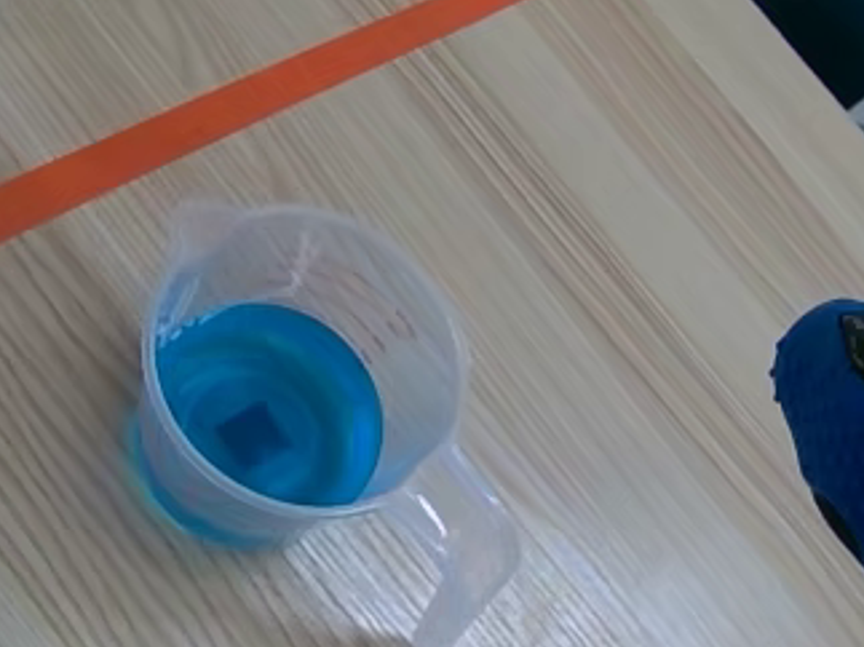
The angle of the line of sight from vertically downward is 33 degrees.
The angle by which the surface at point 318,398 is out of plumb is 67 degrees.
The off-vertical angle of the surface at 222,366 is 61 degrees.
